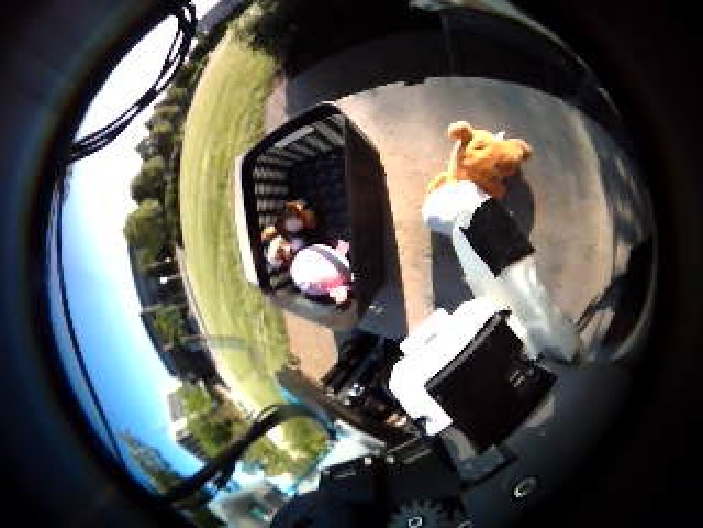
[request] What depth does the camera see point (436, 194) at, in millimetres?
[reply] Roughly 206 millimetres.
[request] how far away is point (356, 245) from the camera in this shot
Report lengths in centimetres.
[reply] The camera is 21.9 centimetres from point (356, 245).
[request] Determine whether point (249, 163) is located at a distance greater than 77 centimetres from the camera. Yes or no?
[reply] No
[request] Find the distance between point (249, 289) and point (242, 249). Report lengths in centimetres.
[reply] It comes to 165.8 centimetres.
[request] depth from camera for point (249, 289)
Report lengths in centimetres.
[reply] Looks like 203.8 centimetres.
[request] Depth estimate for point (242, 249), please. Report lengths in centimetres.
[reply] About 69.7 centimetres.
